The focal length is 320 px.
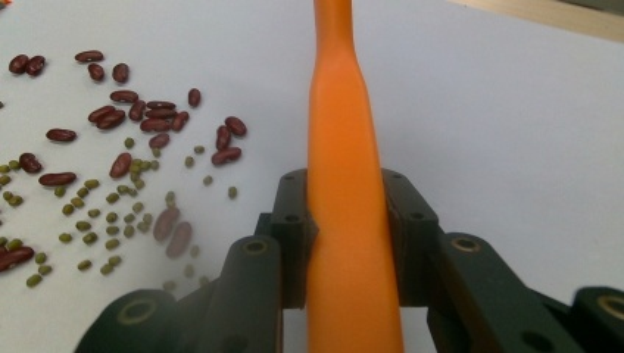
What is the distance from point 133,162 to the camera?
0.554 ft

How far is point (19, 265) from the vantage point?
0.138m

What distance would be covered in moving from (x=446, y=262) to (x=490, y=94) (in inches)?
7.67

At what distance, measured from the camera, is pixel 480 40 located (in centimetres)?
25.1

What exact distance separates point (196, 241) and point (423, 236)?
4.35 inches

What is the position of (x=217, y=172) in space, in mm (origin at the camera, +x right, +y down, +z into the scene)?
(-50, -2, 170)

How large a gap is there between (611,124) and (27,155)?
1.141 ft

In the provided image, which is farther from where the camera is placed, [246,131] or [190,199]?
[246,131]

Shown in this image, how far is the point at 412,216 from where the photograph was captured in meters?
0.075

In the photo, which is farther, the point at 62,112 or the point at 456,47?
the point at 456,47

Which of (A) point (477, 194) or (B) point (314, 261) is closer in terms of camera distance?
(B) point (314, 261)

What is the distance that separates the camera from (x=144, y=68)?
212 mm

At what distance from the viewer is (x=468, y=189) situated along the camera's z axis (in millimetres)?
175

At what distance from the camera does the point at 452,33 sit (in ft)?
0.834

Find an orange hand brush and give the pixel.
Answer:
[342, 111]

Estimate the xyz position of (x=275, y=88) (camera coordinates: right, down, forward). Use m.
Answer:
(-0.023, -0.057, 0.208)

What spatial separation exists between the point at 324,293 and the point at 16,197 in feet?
0.541

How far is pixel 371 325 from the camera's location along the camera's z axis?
6.6 cm
